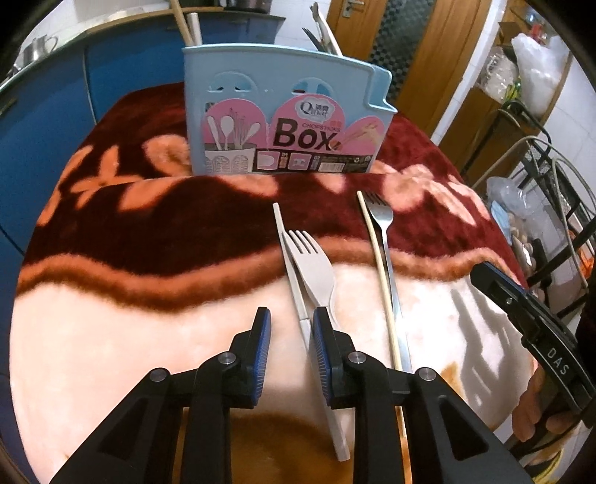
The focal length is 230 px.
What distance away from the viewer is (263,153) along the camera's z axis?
0.18m

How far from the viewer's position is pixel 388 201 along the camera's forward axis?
0.661 feet

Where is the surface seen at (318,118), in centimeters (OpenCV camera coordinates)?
(2.0, -10.8, 15.9)

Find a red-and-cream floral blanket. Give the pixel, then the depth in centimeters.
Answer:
(156,238), 14.0 centimeters

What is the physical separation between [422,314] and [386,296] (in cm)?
3.4

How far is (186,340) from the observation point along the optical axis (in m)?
0.11

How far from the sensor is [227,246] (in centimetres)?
14.6

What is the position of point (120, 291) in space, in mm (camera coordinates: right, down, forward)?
(-110, 23, 116)

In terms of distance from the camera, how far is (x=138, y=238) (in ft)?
0.45

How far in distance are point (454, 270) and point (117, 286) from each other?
265 millimetres

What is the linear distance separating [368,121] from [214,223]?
155mm

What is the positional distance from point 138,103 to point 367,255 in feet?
1.36

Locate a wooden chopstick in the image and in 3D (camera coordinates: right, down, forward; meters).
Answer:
[378,260], at (0.060, 0.004, 0.155)

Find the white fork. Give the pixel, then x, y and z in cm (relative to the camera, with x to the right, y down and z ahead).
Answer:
[313, 268], at (1.2, 0.8, 14.1)

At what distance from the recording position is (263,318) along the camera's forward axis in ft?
0.36

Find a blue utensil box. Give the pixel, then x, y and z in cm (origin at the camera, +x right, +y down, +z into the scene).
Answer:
[282,111], at (-0.8, -10.8, 14.9)

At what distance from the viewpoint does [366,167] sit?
22.5cm

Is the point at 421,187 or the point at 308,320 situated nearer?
the point at 308,320

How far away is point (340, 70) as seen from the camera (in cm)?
12.7

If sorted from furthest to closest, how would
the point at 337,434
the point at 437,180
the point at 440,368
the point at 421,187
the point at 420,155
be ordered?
the point at 420,155
the point at 437,180
the point at 421,187
the point at 440,368
the point at 337,434

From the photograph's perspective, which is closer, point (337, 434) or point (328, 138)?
point (337, 434)
